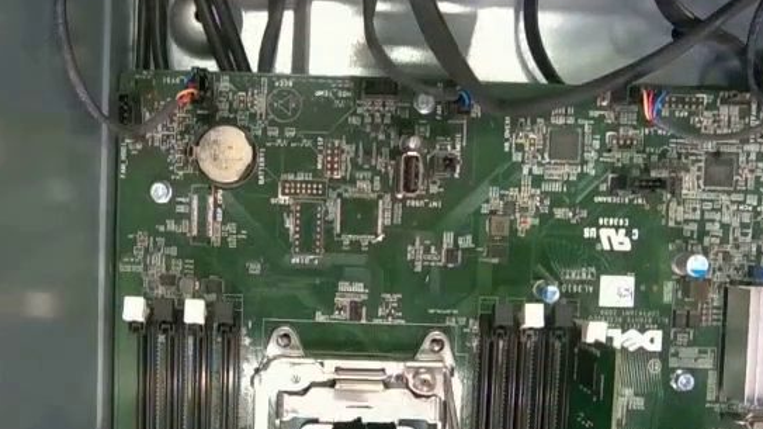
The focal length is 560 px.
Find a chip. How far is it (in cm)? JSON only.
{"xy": [720, 168], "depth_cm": 20.4}
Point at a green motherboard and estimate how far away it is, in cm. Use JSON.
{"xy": [344, 218], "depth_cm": 20.5}
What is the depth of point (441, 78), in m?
0.205
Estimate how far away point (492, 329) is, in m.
0.196
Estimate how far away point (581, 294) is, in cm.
20.7
